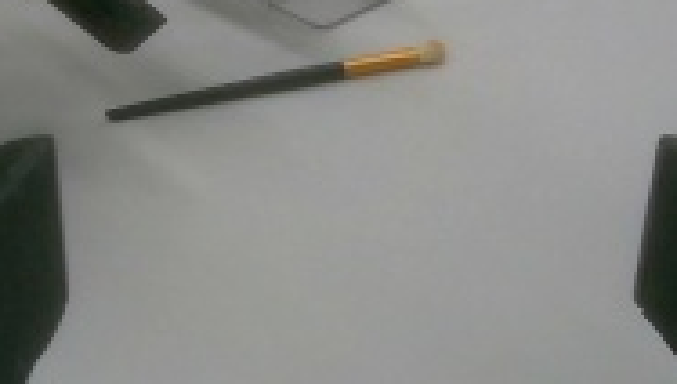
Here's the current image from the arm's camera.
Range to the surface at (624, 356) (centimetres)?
24.7 centimetres
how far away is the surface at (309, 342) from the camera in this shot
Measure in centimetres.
25.3 centimetres
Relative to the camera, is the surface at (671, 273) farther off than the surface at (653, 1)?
no
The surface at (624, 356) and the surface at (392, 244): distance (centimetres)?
8.2 centimetres
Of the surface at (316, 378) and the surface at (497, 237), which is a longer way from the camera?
the surface at (497, 237)
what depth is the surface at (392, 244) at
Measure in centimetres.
28.4 centimetres
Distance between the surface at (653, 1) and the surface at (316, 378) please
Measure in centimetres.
28.4 centimetres
